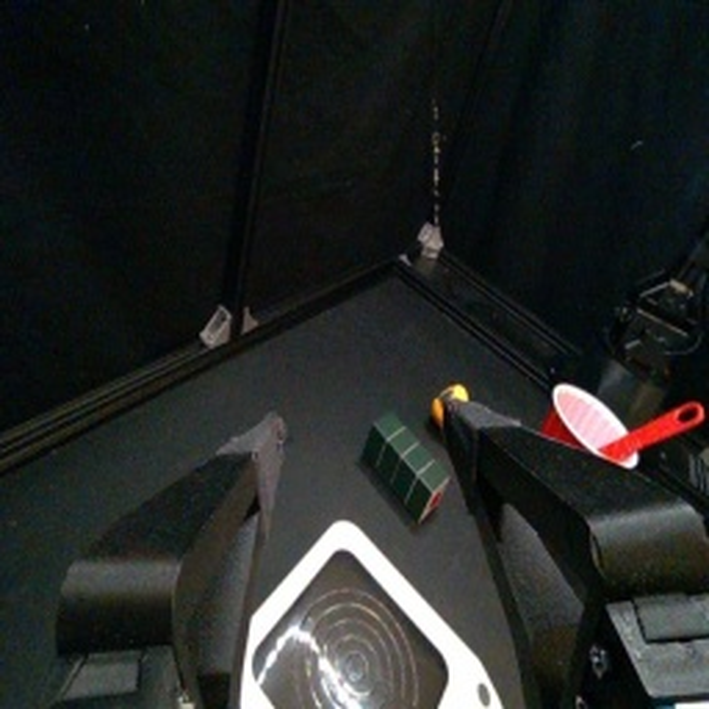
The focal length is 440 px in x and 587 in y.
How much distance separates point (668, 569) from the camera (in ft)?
0.20

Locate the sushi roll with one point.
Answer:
[411, 463]

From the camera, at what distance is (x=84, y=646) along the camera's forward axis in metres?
0.06

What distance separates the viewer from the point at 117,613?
2.33 inches

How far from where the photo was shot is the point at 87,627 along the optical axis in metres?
0.06

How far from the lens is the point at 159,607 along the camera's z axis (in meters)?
0.06

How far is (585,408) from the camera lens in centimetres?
60.0
